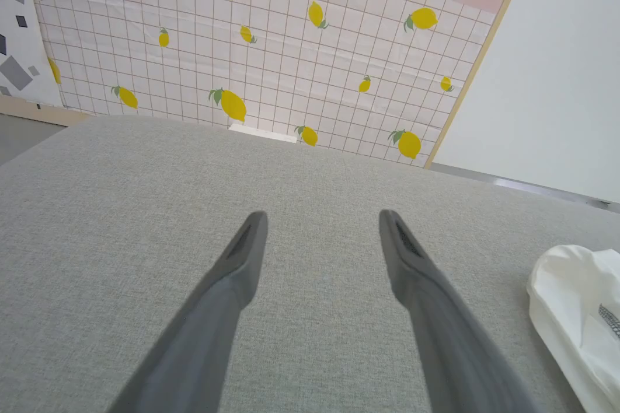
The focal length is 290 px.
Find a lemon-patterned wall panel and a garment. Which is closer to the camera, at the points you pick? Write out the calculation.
Lemon-patterned wall panel: at (289, 70), depth ~ 84.2 cm
Garment: at (611, 315), depth ~ 20.7 cm
Compare the depths: 20.7 < 84.2
Closer to the camera: garment
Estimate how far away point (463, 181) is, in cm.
45.5
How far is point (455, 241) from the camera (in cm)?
31.3
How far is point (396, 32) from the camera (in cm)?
76.9
